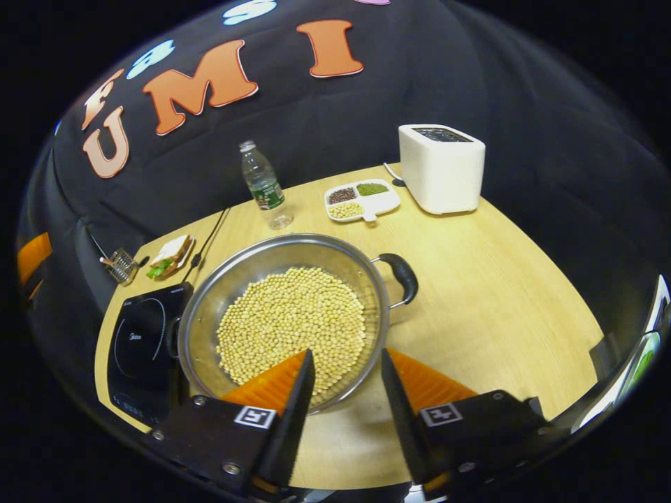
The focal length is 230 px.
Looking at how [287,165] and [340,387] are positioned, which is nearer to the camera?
[340,387]

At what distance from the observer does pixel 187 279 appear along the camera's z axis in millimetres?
424

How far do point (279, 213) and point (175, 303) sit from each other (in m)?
0.295

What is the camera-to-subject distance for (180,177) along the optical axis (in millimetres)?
566

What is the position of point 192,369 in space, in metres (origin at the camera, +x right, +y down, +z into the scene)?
(-0.167, 0.151, 0.184)

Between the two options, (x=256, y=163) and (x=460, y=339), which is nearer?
(x=460, y=339)

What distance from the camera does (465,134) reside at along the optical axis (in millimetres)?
332

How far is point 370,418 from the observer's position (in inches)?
6.51

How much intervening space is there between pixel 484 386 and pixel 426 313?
130 millimetres

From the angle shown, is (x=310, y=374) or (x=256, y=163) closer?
(x=310, y=374)

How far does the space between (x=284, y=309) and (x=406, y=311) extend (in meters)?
0.163

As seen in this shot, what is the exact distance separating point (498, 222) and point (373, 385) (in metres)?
0.372

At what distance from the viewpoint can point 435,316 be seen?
0.242 m

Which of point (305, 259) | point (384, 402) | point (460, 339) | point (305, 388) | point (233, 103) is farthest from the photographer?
point (233, 103)

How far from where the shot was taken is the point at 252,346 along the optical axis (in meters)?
0.256

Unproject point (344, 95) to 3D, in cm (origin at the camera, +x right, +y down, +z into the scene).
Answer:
(2.1, -51.3, 49.6)

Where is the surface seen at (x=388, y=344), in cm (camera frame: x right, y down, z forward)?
(6.0, 12.1, 23.1)

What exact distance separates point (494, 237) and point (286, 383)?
14.89 inches

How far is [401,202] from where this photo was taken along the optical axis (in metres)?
0.447

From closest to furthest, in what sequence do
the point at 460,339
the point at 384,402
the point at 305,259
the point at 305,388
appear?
1. the point at 305,388
2. the point at 384,402
3. the point at 460,339
4. the point at 305,259

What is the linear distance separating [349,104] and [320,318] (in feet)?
2.096

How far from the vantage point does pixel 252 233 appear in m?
0.501

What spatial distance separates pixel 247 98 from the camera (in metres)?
0.457
